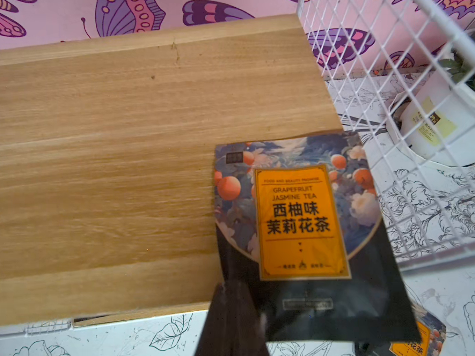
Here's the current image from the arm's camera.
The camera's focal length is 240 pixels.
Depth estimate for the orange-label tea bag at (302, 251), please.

about 10.2 cm

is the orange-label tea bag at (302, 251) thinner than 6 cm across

yes

